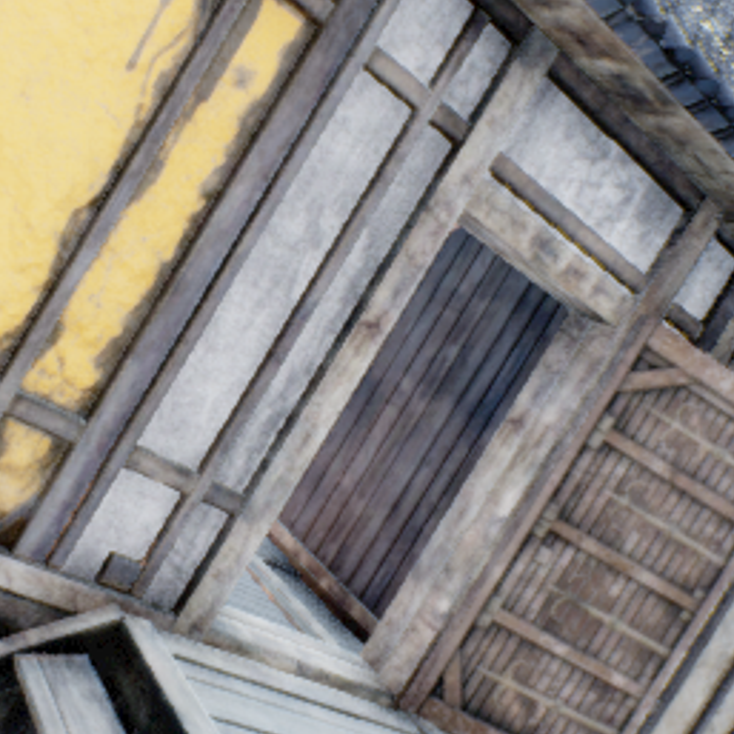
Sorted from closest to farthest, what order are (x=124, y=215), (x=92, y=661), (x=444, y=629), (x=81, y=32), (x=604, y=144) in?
(x=81, y=32)
(x=124, y=215)
(x=92, y=661)
(x=604, y=144)
(x=444, y=629)

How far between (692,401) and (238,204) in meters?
2.58

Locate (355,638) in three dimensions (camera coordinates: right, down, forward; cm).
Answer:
(-12, 165, 579)

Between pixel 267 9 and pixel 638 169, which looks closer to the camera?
pixel 267 9

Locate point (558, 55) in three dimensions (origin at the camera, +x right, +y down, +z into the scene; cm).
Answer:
(75, -129, 389)

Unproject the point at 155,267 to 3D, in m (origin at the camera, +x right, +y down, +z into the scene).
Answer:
(-0.78, -0.37, 3.24)

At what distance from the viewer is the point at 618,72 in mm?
3672

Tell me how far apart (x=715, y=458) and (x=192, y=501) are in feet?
8.77

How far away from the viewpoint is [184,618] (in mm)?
3747

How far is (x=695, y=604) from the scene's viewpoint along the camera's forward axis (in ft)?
16.5

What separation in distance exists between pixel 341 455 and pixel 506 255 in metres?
2.67

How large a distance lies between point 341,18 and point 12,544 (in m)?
2.29

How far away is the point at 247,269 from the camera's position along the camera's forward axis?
3461 mm

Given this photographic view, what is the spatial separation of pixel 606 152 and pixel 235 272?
187cm

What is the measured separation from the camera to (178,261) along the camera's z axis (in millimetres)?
3283

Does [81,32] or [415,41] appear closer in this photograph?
[81,32]

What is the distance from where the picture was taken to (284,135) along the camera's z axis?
3.32 metres

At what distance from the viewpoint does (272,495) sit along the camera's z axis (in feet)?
12.4

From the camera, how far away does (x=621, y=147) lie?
14.1 feet

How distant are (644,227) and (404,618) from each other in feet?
7.30

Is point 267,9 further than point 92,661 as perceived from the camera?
No

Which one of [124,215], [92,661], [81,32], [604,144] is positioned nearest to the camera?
[81,32]

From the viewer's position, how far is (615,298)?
4581mm
